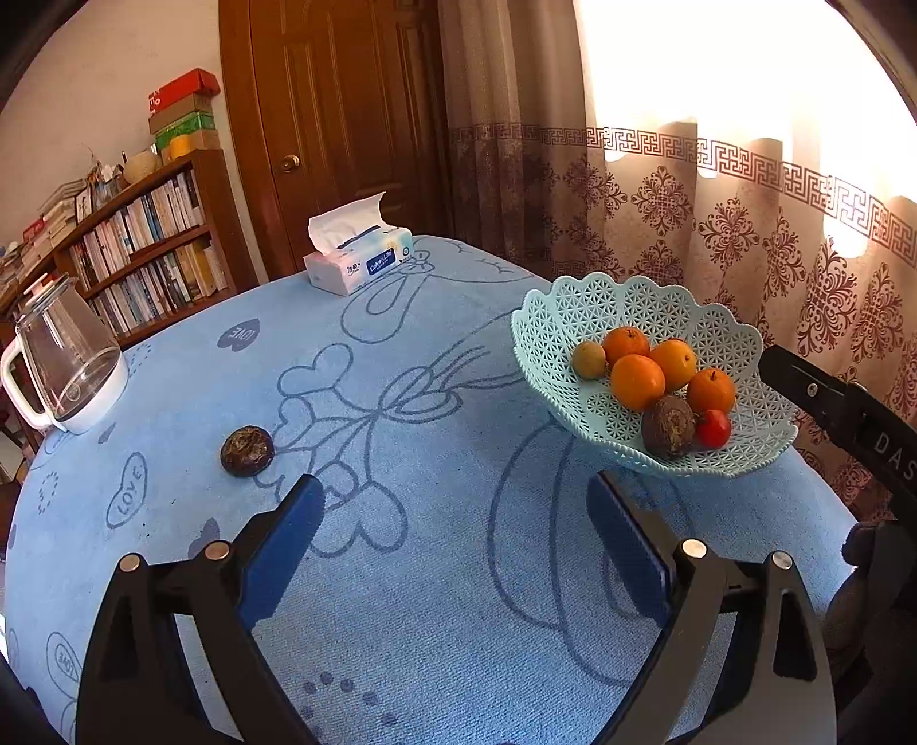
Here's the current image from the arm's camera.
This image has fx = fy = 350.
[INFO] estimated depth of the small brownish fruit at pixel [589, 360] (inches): 10
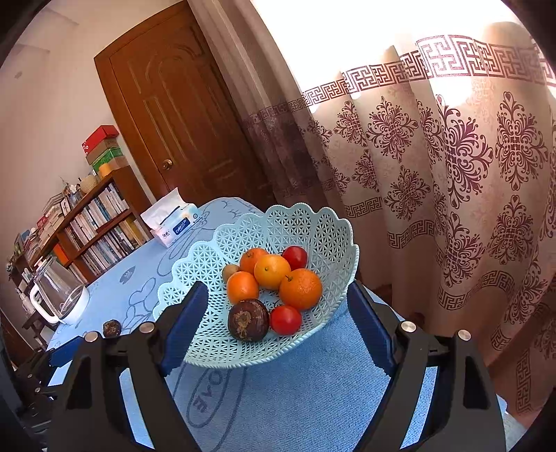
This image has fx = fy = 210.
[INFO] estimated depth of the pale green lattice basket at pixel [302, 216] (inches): 10
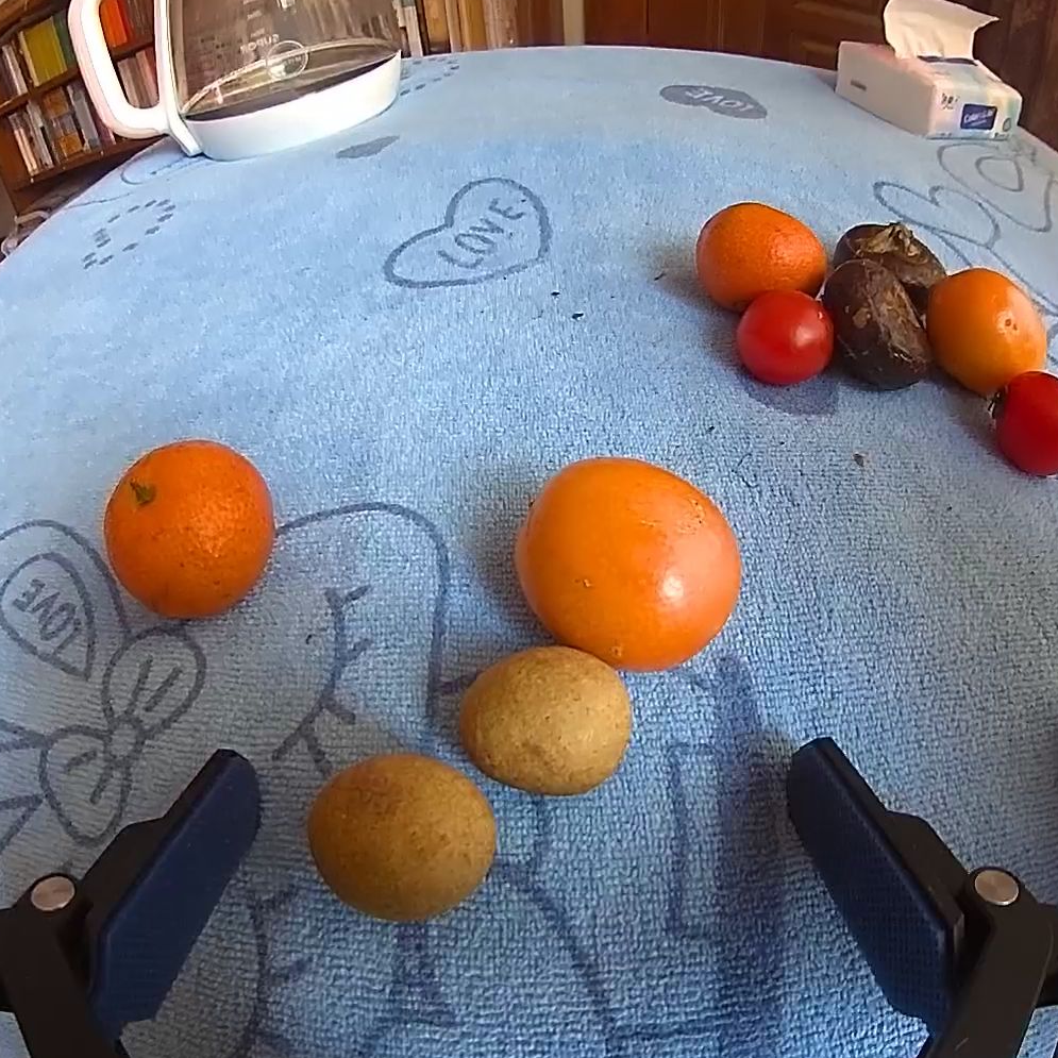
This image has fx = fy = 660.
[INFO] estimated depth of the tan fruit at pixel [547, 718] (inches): 4
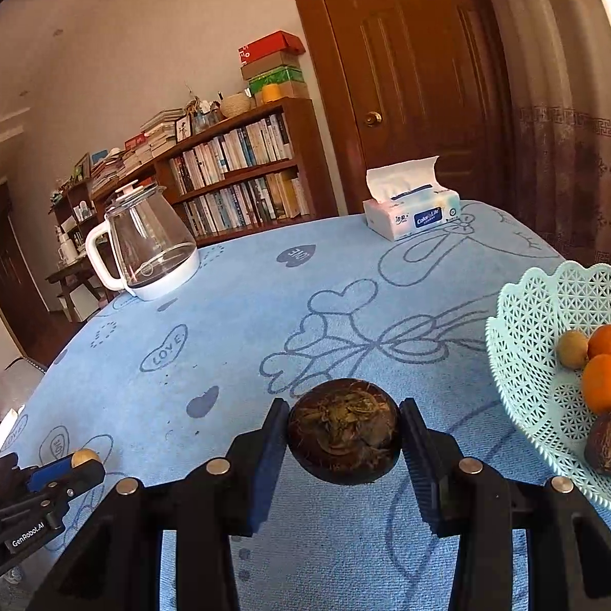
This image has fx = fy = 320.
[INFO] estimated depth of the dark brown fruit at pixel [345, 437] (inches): 4
